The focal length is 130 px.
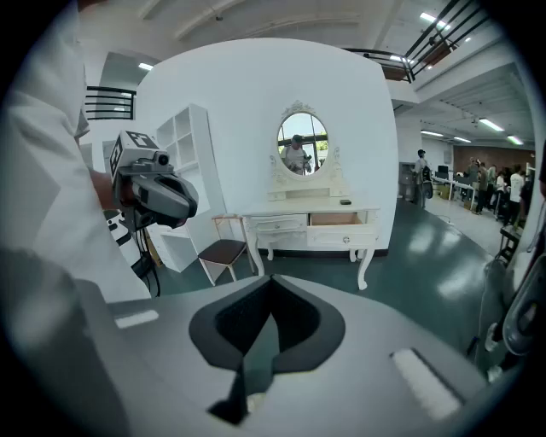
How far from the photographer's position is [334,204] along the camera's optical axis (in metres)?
0.874

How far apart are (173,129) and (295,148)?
154.3cm

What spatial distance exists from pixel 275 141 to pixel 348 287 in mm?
1545

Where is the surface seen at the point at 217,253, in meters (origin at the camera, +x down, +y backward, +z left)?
(0.353, -1.144, 0.533)

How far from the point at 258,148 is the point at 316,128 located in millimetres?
595

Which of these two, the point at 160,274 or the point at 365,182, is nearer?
the point at 365,182

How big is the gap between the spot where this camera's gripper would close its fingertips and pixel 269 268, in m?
1.456

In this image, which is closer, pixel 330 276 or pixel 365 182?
pixel 365 182

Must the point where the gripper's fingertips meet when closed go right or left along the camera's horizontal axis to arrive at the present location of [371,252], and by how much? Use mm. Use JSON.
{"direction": "right", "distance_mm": 729}

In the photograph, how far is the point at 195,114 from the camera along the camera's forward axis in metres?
1.104

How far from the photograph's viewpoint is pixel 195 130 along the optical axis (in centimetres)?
113.7

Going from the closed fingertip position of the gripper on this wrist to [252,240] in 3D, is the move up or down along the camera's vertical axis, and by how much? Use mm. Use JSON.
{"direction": "down", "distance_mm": 153}

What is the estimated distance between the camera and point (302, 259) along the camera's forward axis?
1.503 m

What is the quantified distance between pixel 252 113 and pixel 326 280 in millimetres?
1842

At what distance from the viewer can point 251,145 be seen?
123.4cm

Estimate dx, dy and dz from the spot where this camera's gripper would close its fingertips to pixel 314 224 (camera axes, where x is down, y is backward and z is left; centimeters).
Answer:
(0.9, -84.2, -31.8)

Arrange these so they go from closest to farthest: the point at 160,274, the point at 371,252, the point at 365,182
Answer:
the point at 371,252, the point at 365,182, the point at 160,274

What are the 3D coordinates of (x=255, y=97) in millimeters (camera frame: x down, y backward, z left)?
(-1204, -1024, 180)

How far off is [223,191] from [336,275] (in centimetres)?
163.6

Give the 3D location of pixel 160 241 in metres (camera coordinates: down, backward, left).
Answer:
(0.339, -1.446, 1.565)

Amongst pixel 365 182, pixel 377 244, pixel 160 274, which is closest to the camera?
pixel 365 182

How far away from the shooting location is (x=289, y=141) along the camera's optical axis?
3.651 ft

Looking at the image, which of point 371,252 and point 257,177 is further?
point 257,177

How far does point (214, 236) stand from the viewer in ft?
4.679

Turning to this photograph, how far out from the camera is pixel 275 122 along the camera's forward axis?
1.074 m

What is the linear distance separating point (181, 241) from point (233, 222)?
84.7 centimetres

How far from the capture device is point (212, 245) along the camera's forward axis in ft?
4.262
